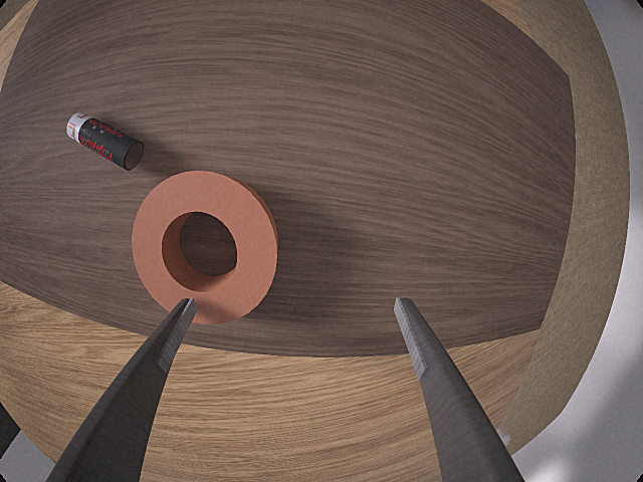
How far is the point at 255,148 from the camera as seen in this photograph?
0.099m

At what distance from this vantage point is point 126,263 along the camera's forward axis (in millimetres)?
98

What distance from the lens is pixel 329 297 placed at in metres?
0.119

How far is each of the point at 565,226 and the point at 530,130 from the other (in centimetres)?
9.9

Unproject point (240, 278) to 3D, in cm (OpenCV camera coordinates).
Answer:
(-3.1, 1.4, 9.0)

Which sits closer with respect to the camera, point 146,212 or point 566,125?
point 146,212

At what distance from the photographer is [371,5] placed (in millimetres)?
89

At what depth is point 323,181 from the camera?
0.106 metres

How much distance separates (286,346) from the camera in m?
0.121

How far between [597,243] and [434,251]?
2723 mm

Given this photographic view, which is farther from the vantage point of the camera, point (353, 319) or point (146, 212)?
point (353, 319)

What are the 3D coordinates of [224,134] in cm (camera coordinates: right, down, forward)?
(-4.2, -4.7, 9.5)

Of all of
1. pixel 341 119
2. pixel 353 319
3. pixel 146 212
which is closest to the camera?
pixel 146 212

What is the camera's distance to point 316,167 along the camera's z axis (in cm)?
10.5

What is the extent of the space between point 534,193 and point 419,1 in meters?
0.151

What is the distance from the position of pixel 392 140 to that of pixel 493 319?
0.480 ft

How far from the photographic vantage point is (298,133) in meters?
0.100
